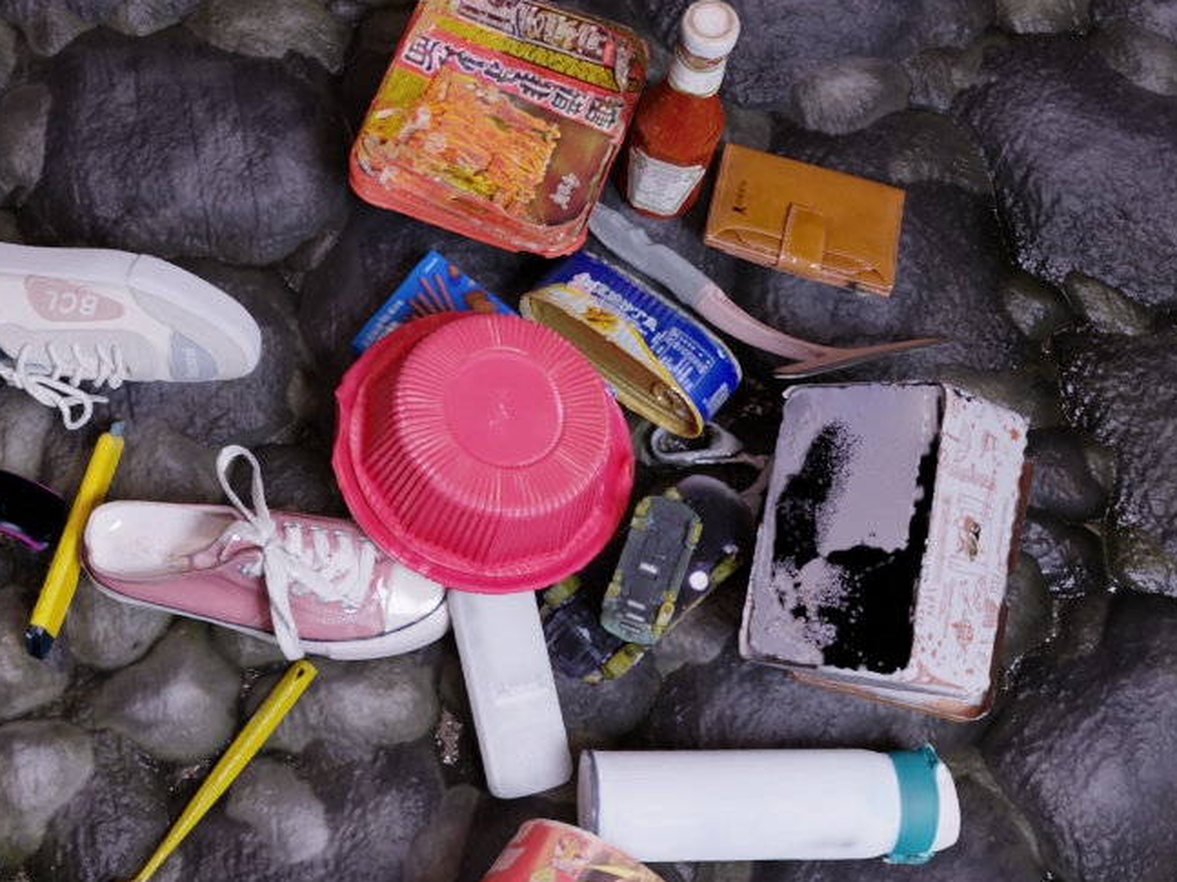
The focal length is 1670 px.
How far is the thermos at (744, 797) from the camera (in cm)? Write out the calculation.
Edges: (578, 814), (960, 807)
True size across the line of sight ≈ 22.9 cm
Size in pixels = sqrt((960 - 578)^2 + (814 - 807)^2) = 382 px
Depth = focal length * true size / size in pixels = 1670 * 22.9 / 382 = 100.1 cm
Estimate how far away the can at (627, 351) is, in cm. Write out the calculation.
Edges: (544, 275), (722, 407)
True size across the line of sight ≈ 14.4 cm
Size in pixels = sqrt((722 - 544)^2 + (407 - 275)^2) = 222 px
Depth = focal length * true size / size in pixels = 1670 * 14.4 / 222 = 108.3 cm
